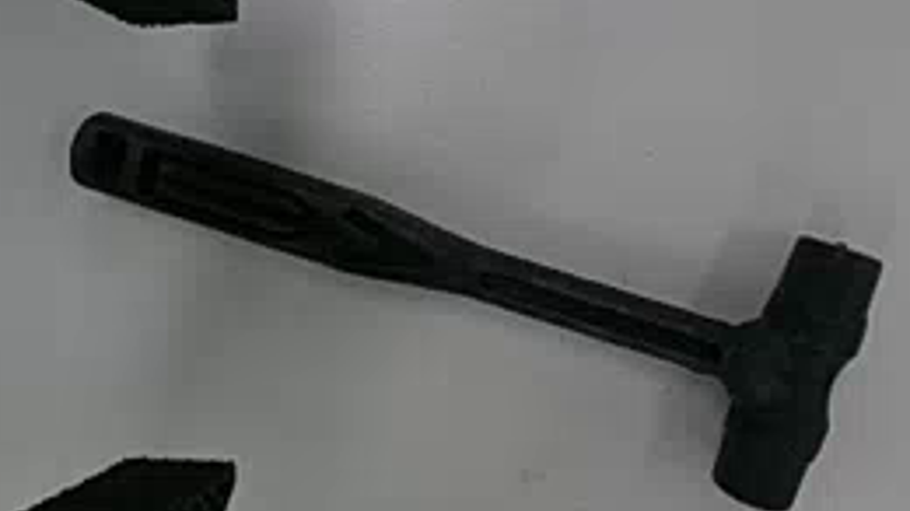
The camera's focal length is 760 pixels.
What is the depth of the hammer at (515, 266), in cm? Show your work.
Real span ≈ 18.8 cm
Edge pixels: (151, 126), (830, 388)
Span in pixels = √((830 - 151)² + (388 - 126)²) = 728 px
Distance from the camera = focal length × real span / span in pixels = 760 × 18.8 / 728 = 19.6 cm
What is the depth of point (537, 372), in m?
0.21
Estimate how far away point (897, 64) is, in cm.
19.9
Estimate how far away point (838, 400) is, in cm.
21.1
